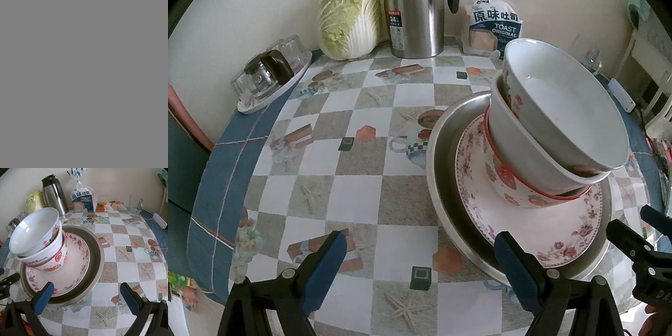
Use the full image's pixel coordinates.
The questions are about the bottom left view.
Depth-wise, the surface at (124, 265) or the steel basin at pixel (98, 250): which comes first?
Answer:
The steel basin at pixel (98, 250)
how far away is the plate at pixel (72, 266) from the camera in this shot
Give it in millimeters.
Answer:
197 mm
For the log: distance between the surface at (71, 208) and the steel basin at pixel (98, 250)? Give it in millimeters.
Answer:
432 mm
